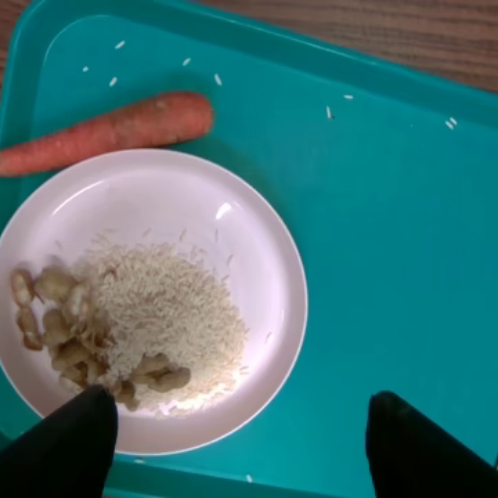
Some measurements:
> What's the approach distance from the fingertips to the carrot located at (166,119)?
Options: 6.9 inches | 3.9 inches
6.9 inches
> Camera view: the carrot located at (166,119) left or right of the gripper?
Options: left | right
left
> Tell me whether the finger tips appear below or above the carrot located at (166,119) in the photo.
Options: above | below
below
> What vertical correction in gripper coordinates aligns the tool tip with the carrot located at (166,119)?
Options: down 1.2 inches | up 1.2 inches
up 1.2 inches
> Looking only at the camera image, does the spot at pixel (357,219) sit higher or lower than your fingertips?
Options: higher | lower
higher
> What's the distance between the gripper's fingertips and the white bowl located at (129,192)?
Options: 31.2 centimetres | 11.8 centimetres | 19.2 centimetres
19.2 centimetres
